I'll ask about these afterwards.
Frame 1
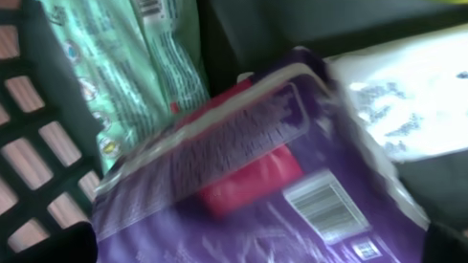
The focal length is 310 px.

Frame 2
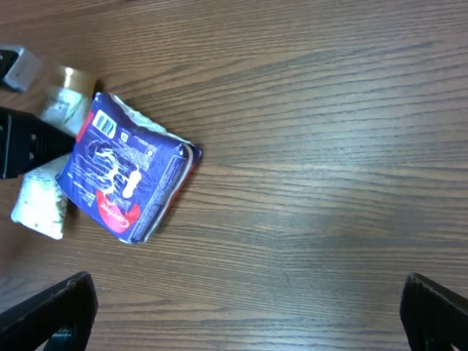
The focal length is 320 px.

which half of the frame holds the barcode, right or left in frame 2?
left
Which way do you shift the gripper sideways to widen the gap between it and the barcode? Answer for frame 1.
left
